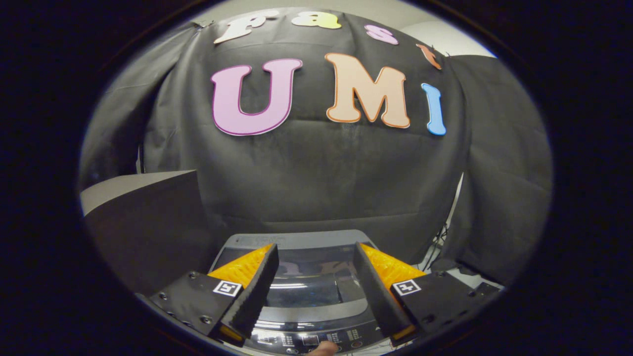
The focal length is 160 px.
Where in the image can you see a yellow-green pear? I can't answer that: there isn't a yellow-green pear in the photo.
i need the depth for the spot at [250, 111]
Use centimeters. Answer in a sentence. Its depth is about 40.1 cm.
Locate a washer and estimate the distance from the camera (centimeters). [311, 242], 35.9 cm
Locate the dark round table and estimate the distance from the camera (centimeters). The camera can't see the dark round table from here.
